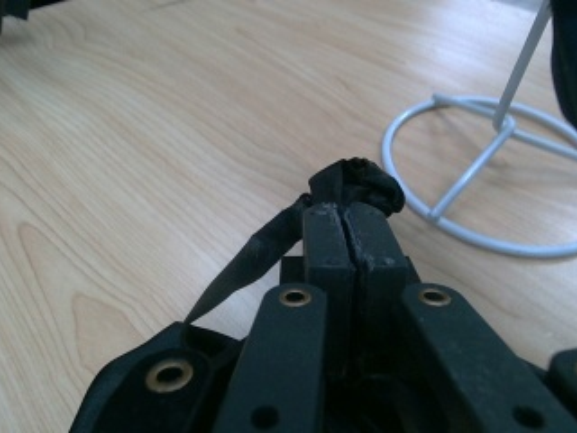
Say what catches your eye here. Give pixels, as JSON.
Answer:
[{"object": "crumpled black strap", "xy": [352, 186]}]

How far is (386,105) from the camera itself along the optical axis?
270mm

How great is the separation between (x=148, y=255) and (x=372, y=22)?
0.981 feet

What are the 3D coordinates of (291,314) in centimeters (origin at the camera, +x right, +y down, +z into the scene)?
(0.1, 1.7, 6.7)

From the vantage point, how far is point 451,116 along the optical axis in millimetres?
260

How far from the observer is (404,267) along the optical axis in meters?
0.08

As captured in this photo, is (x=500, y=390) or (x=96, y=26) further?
(x=96, y=26)

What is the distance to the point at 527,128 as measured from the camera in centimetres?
25.0

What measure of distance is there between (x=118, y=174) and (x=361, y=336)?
7.49 inches

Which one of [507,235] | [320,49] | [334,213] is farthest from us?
[320,49]

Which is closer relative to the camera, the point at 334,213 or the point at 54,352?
the point at 334,213

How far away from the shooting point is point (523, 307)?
16.7 centimetres

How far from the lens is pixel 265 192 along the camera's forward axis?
21.6cm

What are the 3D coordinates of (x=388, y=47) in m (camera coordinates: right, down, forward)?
(0.085, -0.143, 0.327)

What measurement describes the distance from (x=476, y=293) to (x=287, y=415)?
152 millimetres

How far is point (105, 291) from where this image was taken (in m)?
0.18

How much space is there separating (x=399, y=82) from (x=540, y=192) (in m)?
0.13

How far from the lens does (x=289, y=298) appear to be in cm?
7.4
